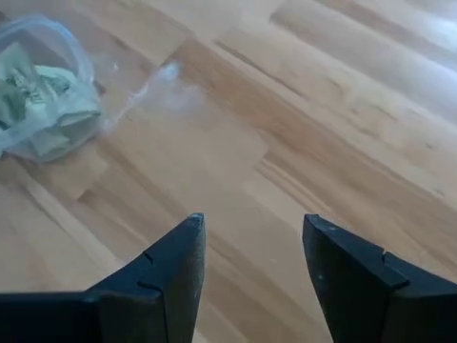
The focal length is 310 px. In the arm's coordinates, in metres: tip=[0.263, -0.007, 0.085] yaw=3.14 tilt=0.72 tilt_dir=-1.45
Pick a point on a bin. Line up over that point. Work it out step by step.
Bin: pixel (19, 90)
Where the gripper would land: (260, 253)
Error right in the picture ≈ -0.162 m
Error up in the picture ≈ 0.106 m
Picture right, in the arm's axes = (cos(yaw), sin(yaw)) = (cos(3.14), sin(3.14)) = (-1.000, 0.002)
Picture up, in the arm's axes = (-sin(yaw), cos(yaw)) = (-0.002, -1.000)
Move = error right × picture right + error up × picture up = -0.162 × (-1.000, 0.002) + 0.106 × (-0.002, -1.000) = (0.162, -0.106) m
Target = tip + move = (0.263, -0.007) + (0.162, -0.106) = (0.425, -0.113) m
Distance to move = √(0.162² + (-0.106)²) = 0.194 m
Lined up before moving (within 0.02 m)? 0.194 ≥ 0.02, so no
